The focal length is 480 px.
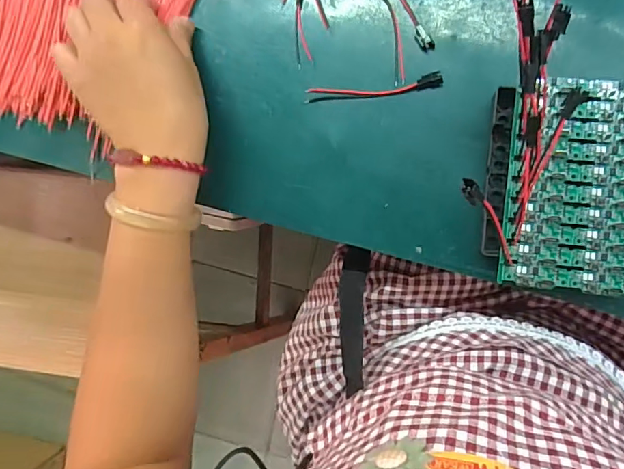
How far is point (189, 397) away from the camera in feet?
1.204

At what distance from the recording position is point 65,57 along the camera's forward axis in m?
0.336

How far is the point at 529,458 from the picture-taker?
0.229 meters

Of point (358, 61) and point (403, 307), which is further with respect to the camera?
point (403, 307)

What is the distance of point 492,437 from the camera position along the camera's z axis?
0.801 feet

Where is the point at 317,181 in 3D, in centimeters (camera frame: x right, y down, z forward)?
(0.5, -4.0, 35.8)

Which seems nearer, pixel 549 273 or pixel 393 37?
pixel 549 273

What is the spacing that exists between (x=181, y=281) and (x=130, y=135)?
104 millimetres

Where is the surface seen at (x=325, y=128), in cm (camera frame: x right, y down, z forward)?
(1.1, -7.9, 35.7)

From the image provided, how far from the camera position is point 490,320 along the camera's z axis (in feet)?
1.281

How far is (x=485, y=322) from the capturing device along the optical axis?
1.279ft

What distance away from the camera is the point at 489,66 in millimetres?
327

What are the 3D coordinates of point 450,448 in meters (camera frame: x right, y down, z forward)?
(0.069, 0.105, 0.235)

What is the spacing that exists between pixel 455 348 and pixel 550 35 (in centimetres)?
23.6

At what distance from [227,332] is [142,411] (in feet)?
1.613

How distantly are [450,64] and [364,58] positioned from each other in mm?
64

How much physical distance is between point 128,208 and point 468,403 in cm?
24.8

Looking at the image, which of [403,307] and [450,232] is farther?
[403,307]

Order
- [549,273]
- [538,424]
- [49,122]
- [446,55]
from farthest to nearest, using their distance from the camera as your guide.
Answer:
[49,122] → [446,55] → [549,273] → [538,424]

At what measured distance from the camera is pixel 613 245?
0.956ft

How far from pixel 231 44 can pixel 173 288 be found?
0.613 ft

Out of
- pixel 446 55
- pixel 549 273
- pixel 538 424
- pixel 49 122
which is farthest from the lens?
pixel 49 122

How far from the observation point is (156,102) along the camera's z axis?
0.314 metres
